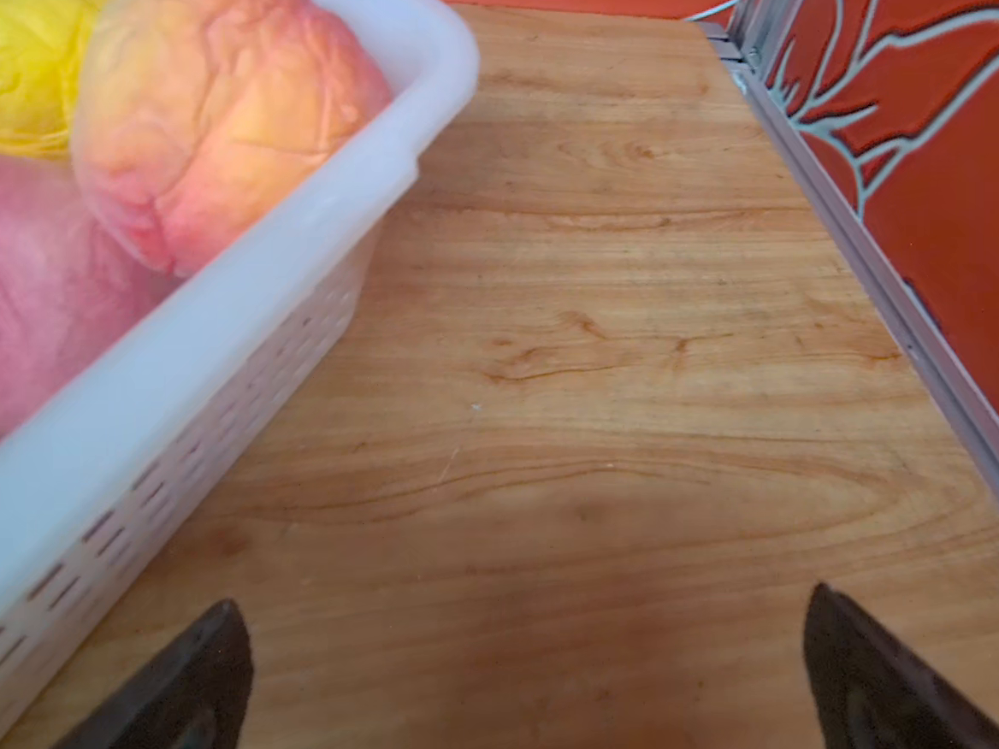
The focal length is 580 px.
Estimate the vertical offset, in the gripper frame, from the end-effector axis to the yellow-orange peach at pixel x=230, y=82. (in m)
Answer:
0.072 up
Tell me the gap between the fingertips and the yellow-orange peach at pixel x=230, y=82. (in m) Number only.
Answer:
0.117
